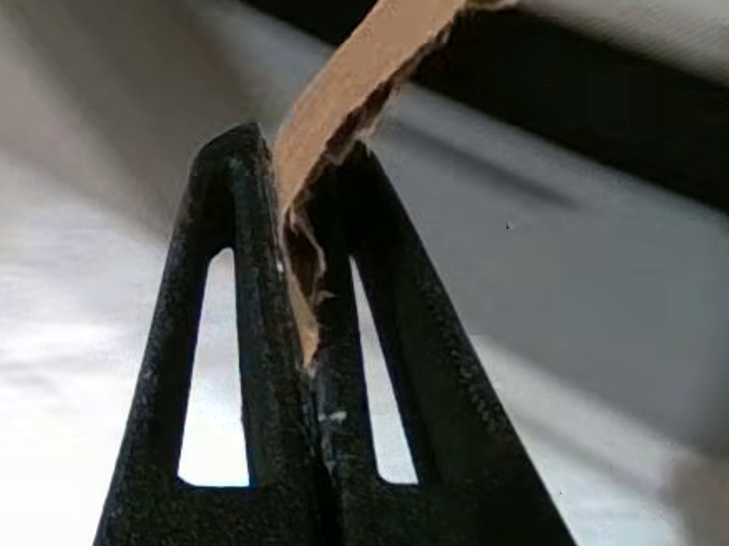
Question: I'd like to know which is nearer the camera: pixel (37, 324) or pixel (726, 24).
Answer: pixel (726, 24)

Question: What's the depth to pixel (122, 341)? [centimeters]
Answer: 74.8 centimeters

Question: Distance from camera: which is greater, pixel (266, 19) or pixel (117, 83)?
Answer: pixel (117, 83)

